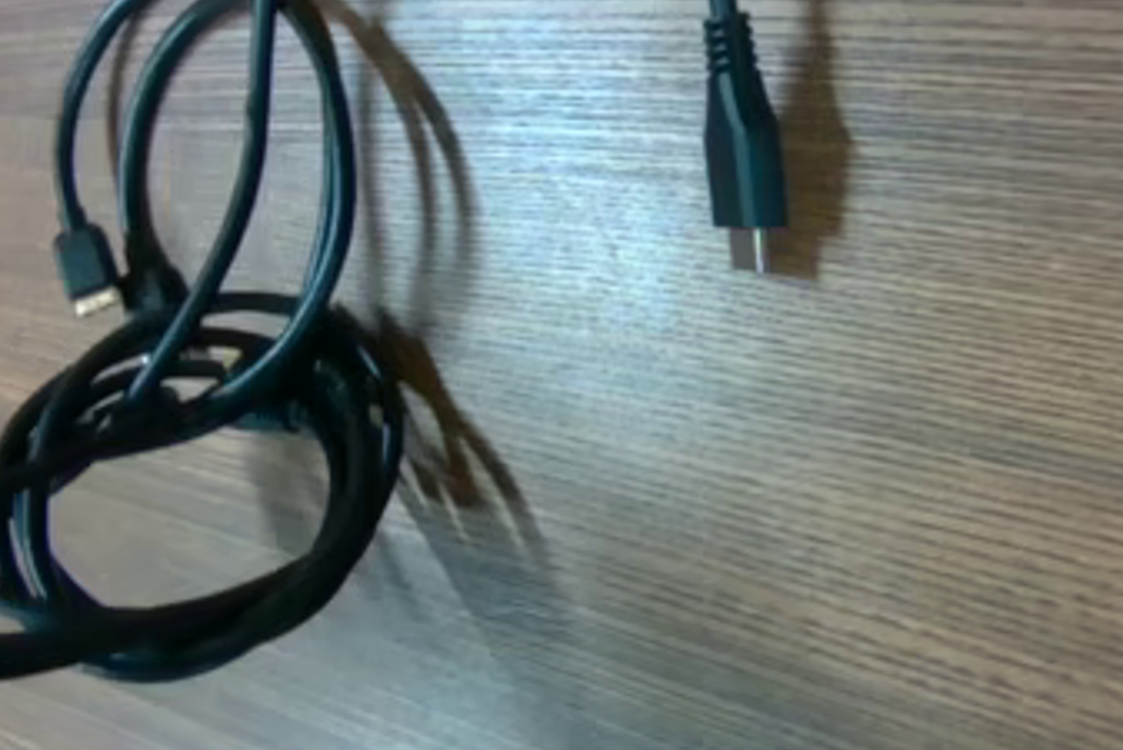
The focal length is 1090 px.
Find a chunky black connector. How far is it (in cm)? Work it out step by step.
Position in the image: (744, 151)
Opposite edges: (726, 19), (759, 270)
Size in pixels = sqrt((759 - 726)^2 + (270 - 19)^2) = 253 px
Real size: about 5.2 cm
Depth = focal length * real size / size in pixels = 1090 * 5.2 / 253 = 22.4 cm
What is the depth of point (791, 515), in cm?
24.3
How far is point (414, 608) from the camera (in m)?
0.30
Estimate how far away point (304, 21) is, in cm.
28.9
